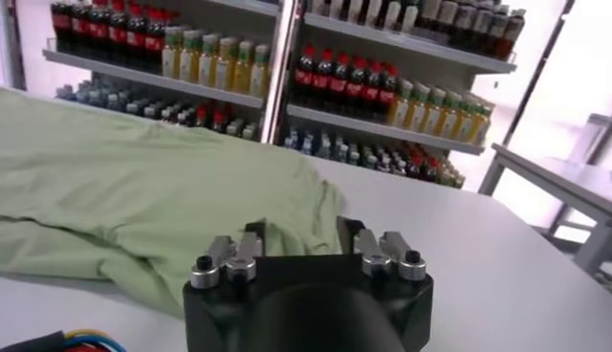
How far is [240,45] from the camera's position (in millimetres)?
1246

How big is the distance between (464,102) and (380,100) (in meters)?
0.34

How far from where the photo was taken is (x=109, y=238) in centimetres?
25.6

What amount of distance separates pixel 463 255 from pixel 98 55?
145.6 centimetres

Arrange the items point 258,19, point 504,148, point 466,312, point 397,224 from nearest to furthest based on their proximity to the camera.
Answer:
1. point 466,312
2. point 397,224
3. point 504,148
4. point 258,19

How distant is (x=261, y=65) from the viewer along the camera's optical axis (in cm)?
125.1

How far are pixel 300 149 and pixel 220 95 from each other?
1.311ft

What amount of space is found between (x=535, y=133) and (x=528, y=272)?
1805 mm

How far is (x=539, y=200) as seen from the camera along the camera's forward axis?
1935mm

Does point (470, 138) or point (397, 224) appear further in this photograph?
point (470, 138)

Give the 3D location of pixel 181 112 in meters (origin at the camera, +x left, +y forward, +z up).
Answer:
(0.570, 1.387, 0.288)

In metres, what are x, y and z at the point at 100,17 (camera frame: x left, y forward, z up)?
(0.792, 1.178, 0.605)

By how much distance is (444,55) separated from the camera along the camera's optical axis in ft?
4.04

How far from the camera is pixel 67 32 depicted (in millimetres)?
1196

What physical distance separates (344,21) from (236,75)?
473 mm

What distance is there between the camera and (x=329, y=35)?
55.94 inches

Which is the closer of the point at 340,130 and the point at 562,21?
the point at 562,21

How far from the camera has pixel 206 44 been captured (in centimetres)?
123.0

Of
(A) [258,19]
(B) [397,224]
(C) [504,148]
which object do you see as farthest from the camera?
(A) [258,19]

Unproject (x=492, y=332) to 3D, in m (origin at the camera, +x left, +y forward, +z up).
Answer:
(-0.157, 0.266, -0.133)

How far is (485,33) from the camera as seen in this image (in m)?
1.21

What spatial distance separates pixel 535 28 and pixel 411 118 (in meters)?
0.83

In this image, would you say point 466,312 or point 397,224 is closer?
point 466,312
